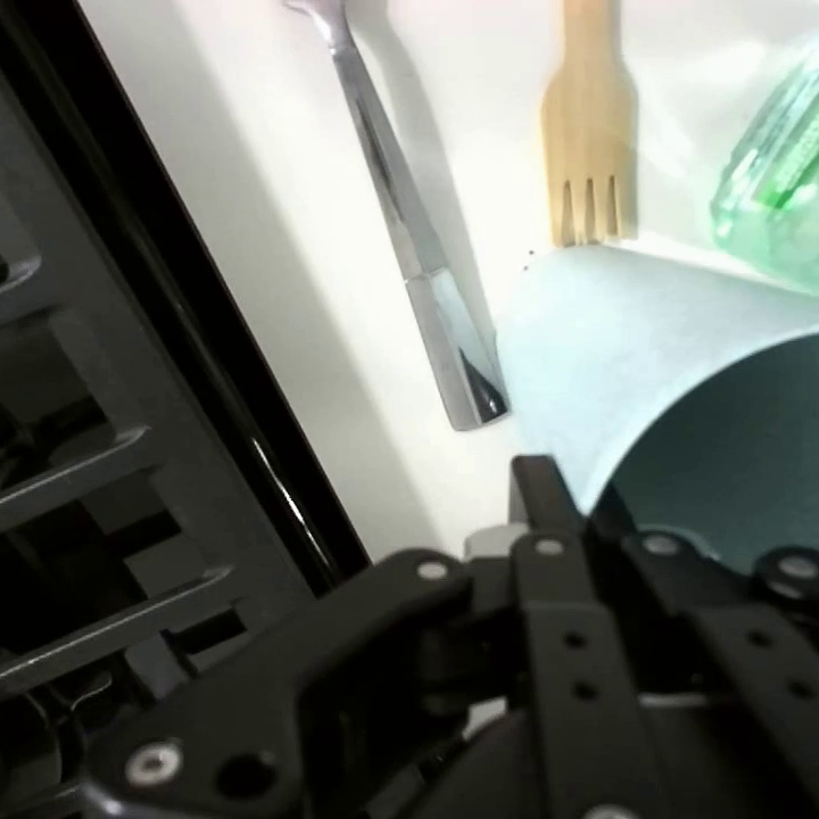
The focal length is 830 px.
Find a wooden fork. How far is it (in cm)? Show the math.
Location: (592, 135)
Endpoints: (539, 123), (636, 123)
Apparent size = 636 - 539 = 97 px
True size ≈ 2.9 cm
Depth = focal length × true size / apparent size = 830 × 2.9 / 97 = 24.8 cm
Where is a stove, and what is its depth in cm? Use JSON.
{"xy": [175, 272], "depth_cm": 24.6}
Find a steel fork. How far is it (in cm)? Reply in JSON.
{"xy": [393, 193], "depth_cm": 24.0}
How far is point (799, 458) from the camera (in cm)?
20.1
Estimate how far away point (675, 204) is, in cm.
25.7
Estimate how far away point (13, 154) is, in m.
0.197
